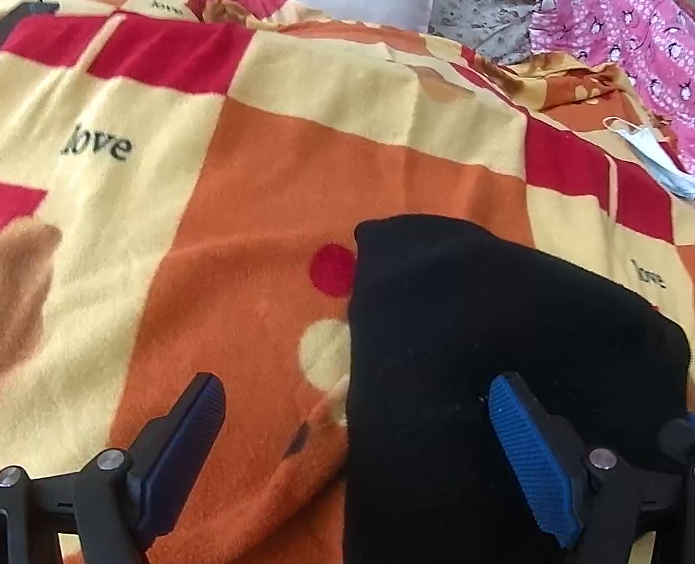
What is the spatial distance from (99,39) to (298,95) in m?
0.169

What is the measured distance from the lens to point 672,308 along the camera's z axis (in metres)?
0.297

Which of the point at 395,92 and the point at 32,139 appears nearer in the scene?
the point at 32,139

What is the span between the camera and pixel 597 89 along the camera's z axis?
605mm

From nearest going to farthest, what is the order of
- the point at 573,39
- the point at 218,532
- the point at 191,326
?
the point at 218,532 < the point at 191,326 < the point at 573,39

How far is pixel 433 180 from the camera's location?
0.901ft

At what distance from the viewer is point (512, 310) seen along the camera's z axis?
14.3 centimetres

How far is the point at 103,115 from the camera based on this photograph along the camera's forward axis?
0.210 m

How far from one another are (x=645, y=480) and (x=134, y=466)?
0.111 m

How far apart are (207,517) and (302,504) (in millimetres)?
35

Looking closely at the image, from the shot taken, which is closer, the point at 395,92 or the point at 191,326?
the point at 191,326

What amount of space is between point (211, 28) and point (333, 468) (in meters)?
0.296

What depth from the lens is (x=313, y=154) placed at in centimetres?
25.2

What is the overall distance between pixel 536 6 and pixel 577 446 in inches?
38.95

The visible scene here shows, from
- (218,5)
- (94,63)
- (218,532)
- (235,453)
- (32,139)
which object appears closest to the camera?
(218,532)

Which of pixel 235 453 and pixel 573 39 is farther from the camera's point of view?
pixel 573 39

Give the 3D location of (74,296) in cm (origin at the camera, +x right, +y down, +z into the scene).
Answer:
(-12.6, 0.7, 15.3)

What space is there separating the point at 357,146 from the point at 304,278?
117 mm

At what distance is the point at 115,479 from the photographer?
2.51 inches

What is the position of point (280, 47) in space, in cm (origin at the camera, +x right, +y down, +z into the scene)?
(-5.1, -17.2, 25.5)

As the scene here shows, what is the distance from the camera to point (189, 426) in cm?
8.8

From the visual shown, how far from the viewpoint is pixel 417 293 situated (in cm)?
15.1

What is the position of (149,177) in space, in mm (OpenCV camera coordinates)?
(-116, -60, 206)
